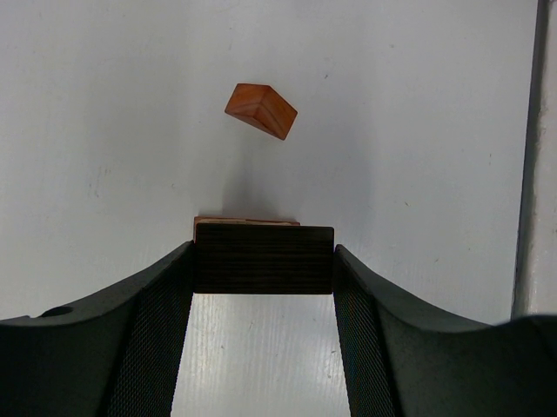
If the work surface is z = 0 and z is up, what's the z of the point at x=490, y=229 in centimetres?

0.0

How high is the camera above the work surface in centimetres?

30.2

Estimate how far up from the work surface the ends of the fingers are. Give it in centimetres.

15.3

